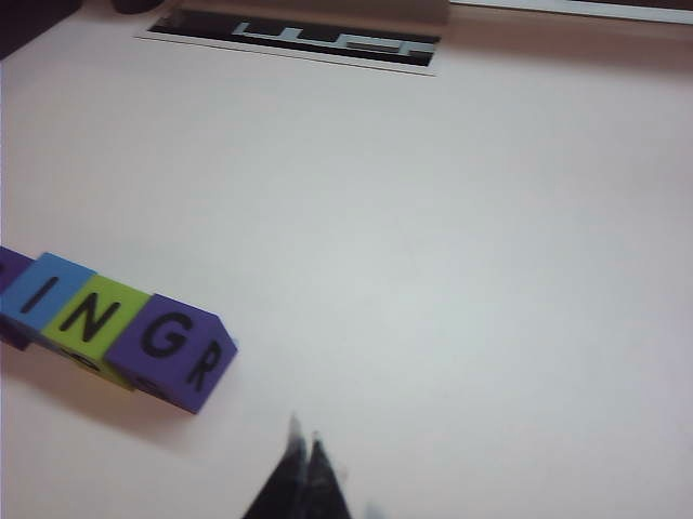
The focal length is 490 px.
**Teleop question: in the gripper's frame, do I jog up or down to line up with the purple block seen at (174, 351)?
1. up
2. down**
2. down

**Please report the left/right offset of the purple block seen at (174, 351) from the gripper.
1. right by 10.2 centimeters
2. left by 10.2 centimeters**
2. left by 10.2 centimeters

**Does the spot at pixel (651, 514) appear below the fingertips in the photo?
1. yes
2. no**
1. yes

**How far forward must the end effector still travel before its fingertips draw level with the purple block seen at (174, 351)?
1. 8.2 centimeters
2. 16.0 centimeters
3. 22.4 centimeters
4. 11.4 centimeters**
2. 16.0 centimeters

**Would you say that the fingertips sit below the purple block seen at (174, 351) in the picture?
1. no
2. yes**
2. yes

